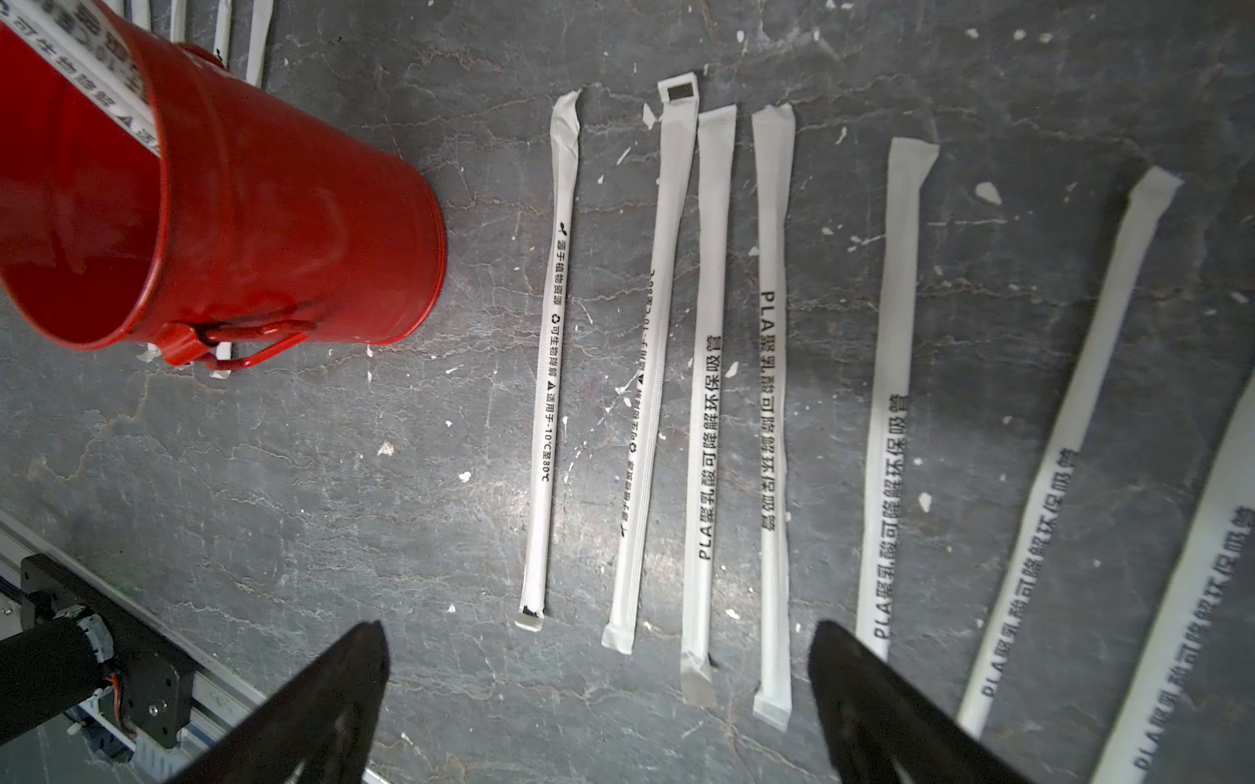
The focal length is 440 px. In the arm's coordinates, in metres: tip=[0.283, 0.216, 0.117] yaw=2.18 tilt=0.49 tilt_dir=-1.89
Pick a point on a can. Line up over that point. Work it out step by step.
Can: pixel (272, 224)
Spot straight below the gripper: (679, 495)
Error right in the picture: about -0.120 m
Error up in the picture: about 0.096 m
Picture right, in the arm's axes = (cos(yaw), sin(yaw)) = (cos(2.18), sin(2.18)) = (-0.572, 0.820)
Picture up, in the arm's axes = (-sin(yaw), cos(yaw)) = (-0.820, -0.572)
Move = error right * picture right + error up * picture up = -0.120 * (-0.572, 0.820) + 0.096 * (-0.820, -0.572) = (-0.010, -0.153) m
Goal = tip + move = (0.283, 0.216) + (-0.010, -0.153) = (0.273, 0.063) m
Distance to move = sqrt((-0.010)^2 + (-0.153)^2) = 0.153 m
Lined up before moving (within 0.02 m)? 0.153 >= 0.02, so no
